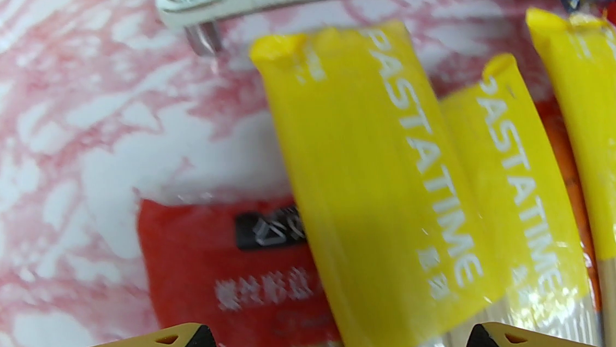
Is the red bag at pixel (x=217, y=253) positioned to the left or right of the gripper in this frame?
left

How far is the red bag at pixel (x=217, y=253) in front of your fingers, counting only the direction they point? (Unit: cm) Roughly is fine.
6

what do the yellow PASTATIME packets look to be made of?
They look like shiny plastic film.

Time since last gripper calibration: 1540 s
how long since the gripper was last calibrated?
It was last calibrated 1540 s ago.

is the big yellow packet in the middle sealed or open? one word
Sealed

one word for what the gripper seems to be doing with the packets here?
Picking

